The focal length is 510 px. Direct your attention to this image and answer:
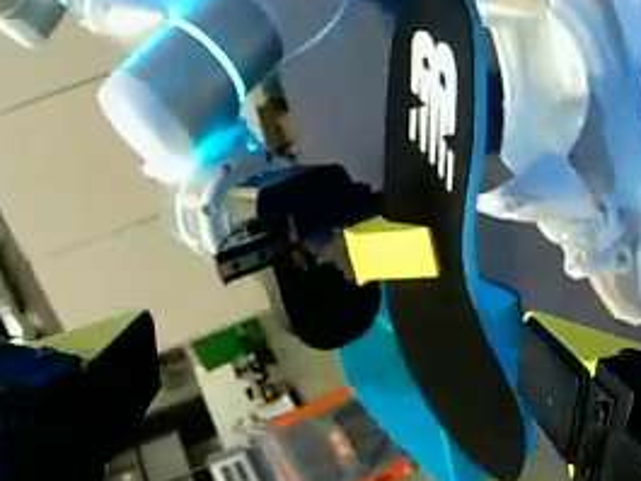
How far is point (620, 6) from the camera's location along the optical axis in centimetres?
26.5

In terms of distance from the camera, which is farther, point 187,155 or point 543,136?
point 187,155

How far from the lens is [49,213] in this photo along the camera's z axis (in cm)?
222.0

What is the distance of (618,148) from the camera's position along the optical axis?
275 millimetres

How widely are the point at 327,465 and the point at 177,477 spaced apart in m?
4.996

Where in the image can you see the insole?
[455, 346]

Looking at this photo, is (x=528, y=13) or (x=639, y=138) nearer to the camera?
(x=528, y=13)

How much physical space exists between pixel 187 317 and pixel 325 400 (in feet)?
3.846

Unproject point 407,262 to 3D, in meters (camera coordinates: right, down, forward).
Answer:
(0.036, 0.010, 0.214)

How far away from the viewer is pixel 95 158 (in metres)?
2.191

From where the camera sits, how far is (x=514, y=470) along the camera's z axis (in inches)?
9.38

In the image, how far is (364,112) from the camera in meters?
0.760

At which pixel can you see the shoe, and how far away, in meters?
(598,129), 0.264 meters

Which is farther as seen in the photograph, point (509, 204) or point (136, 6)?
point (136, 6)

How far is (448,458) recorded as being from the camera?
61.5cm

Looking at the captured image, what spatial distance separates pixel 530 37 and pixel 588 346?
0.934 ft

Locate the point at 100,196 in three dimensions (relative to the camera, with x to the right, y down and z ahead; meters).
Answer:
(-1.053, -0.170, 2.292)

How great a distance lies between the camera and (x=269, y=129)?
1.899 meters

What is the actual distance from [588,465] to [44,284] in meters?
2.732
